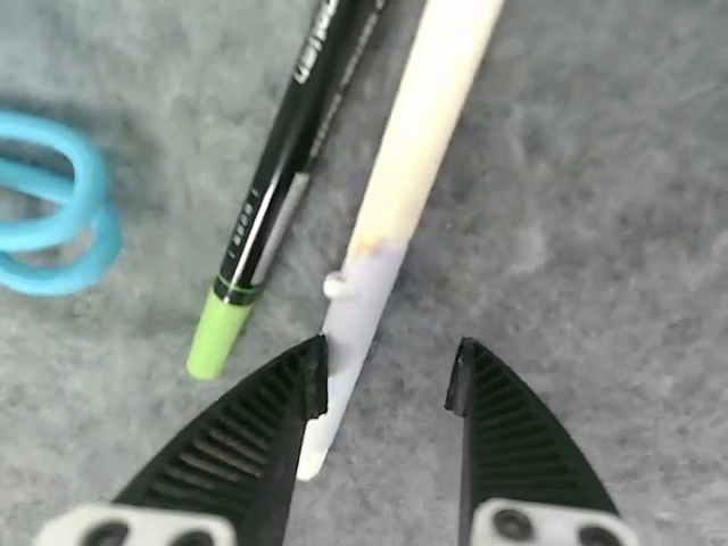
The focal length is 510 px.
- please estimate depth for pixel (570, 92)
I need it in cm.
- ~9.9 cm
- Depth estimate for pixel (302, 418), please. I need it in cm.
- ~10.9 cm
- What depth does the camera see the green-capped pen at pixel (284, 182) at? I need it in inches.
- ~4.0 in
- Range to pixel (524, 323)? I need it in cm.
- ~12.4 cm
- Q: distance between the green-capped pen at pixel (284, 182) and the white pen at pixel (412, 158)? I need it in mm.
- ~26 mm
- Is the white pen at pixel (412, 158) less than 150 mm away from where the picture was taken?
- yes
